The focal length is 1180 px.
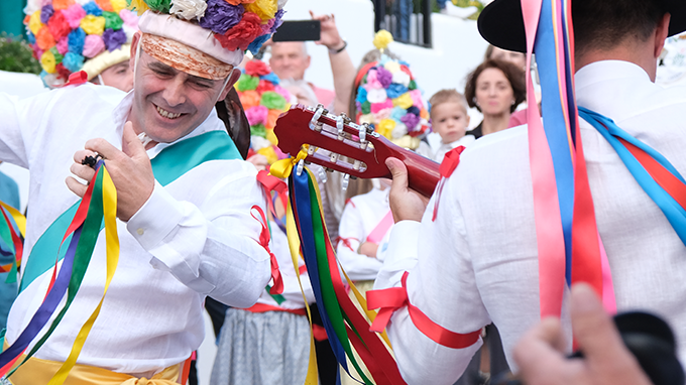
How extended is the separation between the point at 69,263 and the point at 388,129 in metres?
3.75

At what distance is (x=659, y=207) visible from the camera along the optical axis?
6.85ft

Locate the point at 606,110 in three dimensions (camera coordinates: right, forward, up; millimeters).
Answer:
(478, 2182, 150)

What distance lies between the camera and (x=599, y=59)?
2.26 m

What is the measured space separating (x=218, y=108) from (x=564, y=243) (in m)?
1.42

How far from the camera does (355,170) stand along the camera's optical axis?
9.74ft

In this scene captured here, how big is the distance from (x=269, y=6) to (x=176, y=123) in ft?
1.23

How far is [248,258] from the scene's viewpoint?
2756 millimetres

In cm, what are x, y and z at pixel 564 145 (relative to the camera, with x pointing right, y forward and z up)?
(39, 209, 8)

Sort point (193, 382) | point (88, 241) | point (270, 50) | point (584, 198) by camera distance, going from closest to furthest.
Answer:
point (584, 198), point (88, 241), point (193, 382), point (270, 50)

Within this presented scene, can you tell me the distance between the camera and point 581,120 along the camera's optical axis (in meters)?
2.18

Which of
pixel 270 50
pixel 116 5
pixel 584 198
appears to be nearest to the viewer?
pixel 584 198

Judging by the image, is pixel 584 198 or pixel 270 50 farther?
pixel 270 50

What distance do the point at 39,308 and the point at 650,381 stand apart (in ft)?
5.72

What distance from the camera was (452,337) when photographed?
91.1 inches

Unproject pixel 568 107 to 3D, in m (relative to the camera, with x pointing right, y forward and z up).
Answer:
(0.40, 2.12, 0.15)

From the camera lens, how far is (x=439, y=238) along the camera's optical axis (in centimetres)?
228

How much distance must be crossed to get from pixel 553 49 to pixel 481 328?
0.56 meters

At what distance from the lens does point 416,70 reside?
1086cm

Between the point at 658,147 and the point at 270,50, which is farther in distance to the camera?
the point at 270,50

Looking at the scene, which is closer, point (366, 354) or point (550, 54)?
point (550, 54)

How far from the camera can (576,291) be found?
1165 millimetres

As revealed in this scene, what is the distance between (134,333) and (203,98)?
604mm
